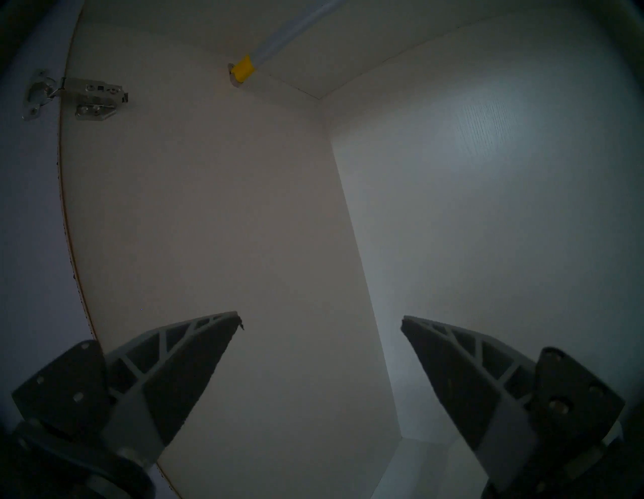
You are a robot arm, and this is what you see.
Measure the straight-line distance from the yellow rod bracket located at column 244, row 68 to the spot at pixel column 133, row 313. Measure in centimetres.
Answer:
~35.7 centimetres
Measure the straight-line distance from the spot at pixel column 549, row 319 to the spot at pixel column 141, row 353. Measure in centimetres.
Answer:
~60.4 centimetres
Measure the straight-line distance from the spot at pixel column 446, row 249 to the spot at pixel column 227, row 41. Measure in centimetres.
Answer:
~53.4 centimetres
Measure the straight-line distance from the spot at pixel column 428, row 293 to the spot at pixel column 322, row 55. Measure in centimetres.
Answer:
~52.2 centimetres
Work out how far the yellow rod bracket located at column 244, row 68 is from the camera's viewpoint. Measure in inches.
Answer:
~13.0 inches
